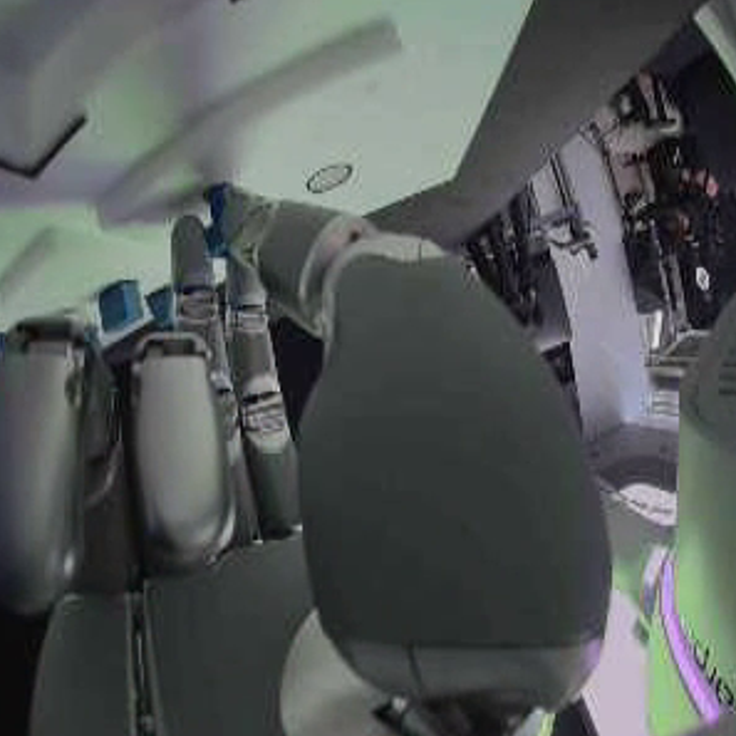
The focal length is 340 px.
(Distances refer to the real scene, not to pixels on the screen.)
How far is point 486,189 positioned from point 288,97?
287 millimetres

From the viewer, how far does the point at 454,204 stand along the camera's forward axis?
0.324 metres

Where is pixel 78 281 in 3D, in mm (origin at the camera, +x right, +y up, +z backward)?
(-131, 31, -111)

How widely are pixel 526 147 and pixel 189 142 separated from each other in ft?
0.817

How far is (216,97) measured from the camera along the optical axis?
0.071m

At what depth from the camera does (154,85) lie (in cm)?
5.6

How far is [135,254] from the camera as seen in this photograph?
0.390 ft

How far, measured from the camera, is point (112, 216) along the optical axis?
0.088 metres

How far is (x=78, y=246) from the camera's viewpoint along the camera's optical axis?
0.092m

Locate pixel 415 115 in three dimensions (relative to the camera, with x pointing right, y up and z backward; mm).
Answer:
(23, 85, -125)

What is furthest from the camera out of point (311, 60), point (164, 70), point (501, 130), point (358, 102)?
point (501, 130)

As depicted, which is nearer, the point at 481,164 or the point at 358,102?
the point at 358,102

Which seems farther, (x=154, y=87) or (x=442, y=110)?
(x=442, y=110)

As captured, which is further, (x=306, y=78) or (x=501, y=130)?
(x=501, y=130)

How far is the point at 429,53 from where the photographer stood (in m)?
0.090

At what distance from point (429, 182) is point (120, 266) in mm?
199

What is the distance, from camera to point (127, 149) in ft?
0.227

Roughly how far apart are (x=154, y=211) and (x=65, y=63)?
0.080 meters

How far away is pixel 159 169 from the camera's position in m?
0.081

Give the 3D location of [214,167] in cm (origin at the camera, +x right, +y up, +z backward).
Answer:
(-4.9, 5.3, -9.3)

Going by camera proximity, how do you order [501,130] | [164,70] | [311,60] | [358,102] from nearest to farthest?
1. [164,70]
2. [311,60]
3. [358,102]
4. [501,130]
